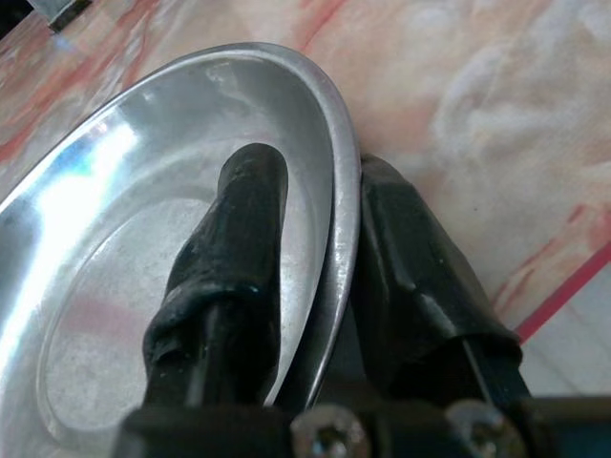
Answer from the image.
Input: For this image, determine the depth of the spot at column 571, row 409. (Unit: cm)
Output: I'd estimate 5.3cm.
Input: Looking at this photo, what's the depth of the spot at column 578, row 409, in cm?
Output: The spot at column 578, row 409 sits about 5.3cm away.
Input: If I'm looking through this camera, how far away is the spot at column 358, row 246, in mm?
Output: It's about 78mm away.
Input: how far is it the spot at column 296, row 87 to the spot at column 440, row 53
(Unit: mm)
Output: roughly 54mm
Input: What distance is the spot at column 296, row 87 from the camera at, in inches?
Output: It's roughly 5.4in from the lens.
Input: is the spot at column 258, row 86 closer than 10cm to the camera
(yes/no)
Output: No
